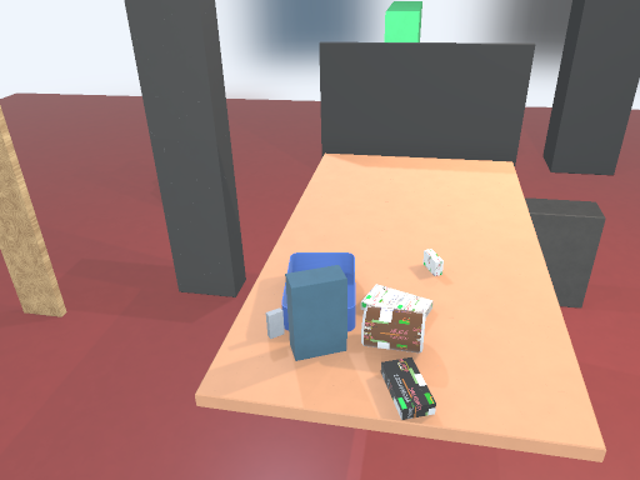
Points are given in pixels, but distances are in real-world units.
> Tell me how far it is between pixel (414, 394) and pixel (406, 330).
roughly 0.12 m
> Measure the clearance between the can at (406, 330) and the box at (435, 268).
roughly 0.21 m
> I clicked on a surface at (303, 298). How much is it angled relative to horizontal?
roughly 90 degrees
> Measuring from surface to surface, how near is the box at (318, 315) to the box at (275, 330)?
roughly 0.03 m
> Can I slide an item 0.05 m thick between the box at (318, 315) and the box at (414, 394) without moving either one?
yep
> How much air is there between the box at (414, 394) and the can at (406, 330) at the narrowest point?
roughly 0.02 m
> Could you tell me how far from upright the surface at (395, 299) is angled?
roughly 90 degrees
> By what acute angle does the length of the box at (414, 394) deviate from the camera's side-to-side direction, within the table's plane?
roughly 78 degrees
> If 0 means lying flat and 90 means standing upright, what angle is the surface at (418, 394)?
roughly 0 degrees
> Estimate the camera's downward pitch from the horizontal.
roughly 29 degrees
